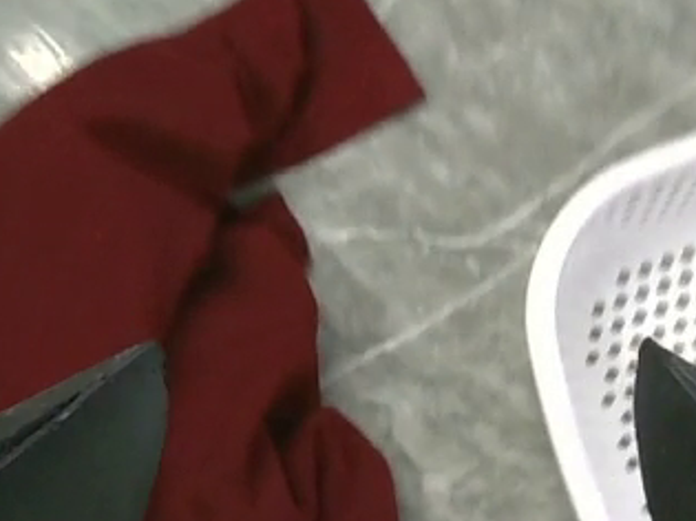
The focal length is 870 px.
* **point (213, 294) range from camera (inches):** 14.0
* **point (655, 383) z distance from camera (inches):** 5.2
* **sensor-to-point (193, 323) distance (inches):** 13.5
* **point (591, 354) z distance from camera (inches):** 16.5
* **distance from camera to point (226, 334) (inches):** 13.6
* **point (177, 179) camera distance (inches):** 14.2
